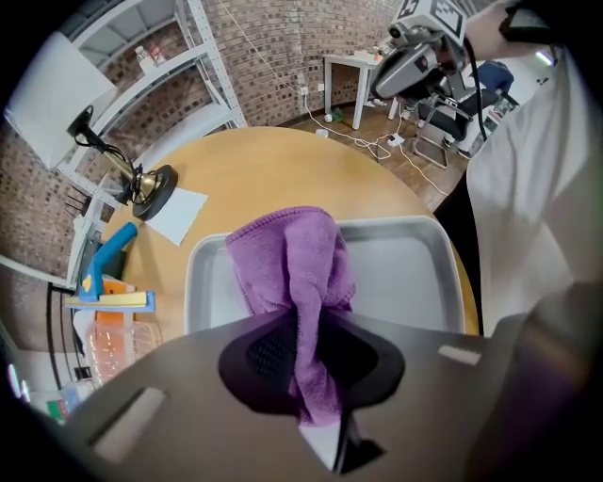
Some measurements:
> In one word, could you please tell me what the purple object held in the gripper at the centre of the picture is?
Cloth
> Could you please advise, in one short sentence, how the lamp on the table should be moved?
Hold it by its heavy base and keep it upright, taking care not to snag its cord.
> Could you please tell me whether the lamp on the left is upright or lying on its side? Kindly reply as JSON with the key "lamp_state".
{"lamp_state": "upright"}
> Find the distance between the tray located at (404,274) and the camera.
12.0 centimeters.
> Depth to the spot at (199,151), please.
23.5 centimeters.
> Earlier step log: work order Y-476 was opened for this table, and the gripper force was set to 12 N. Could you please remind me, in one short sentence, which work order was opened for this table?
The work order opened for this table was Y-476.
